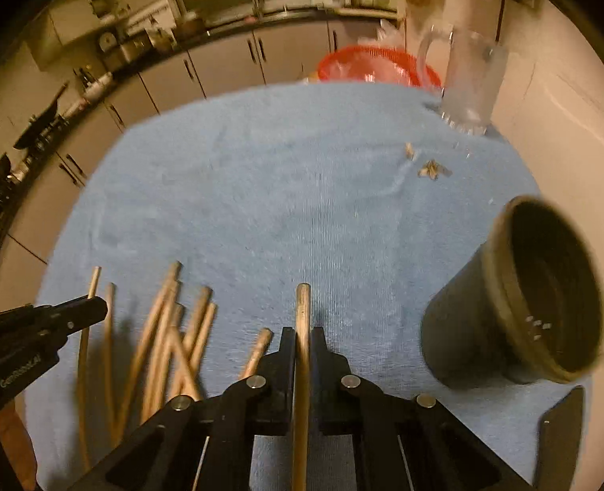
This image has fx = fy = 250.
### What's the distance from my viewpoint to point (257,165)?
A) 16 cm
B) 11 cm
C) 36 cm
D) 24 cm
D)

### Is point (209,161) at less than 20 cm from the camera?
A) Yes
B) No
B)

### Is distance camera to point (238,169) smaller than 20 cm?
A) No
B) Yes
A)

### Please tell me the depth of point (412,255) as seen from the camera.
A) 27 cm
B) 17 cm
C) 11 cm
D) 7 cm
B)

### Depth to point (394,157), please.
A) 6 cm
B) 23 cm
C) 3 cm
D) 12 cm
B)

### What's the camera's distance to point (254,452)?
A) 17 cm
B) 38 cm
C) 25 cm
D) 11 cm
D)

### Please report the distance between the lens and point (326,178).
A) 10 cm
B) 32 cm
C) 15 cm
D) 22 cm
D)

